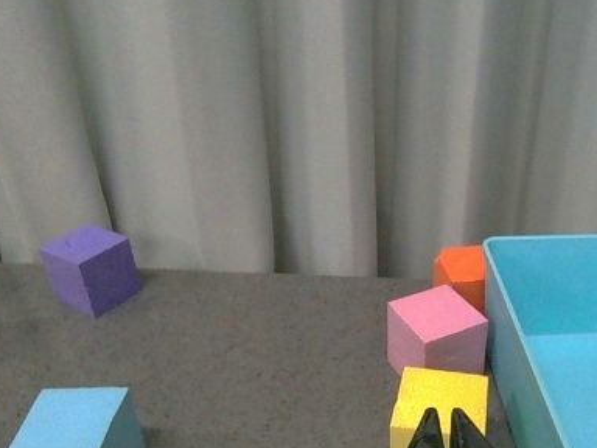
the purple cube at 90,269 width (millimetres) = 83
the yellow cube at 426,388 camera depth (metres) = 0.421
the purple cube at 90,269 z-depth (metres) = 0.584
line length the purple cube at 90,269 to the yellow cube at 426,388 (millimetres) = 356
